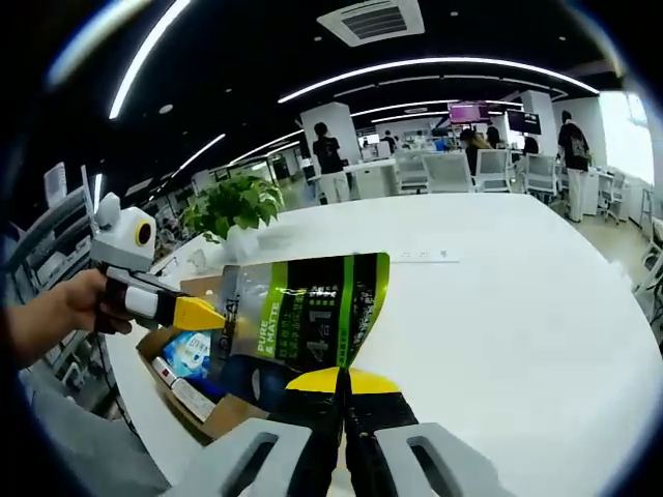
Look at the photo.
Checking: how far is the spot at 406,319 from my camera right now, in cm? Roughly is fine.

Looks like 32 cm.

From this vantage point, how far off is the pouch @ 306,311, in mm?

I'd estimate 143 mm.

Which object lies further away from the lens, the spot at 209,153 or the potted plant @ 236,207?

The farther one is the spot at 209,153.

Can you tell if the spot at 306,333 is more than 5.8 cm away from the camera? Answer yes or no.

yes

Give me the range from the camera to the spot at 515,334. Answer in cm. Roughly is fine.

About 22 cm from the camera.

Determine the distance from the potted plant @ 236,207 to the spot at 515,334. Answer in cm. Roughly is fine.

~77 cm

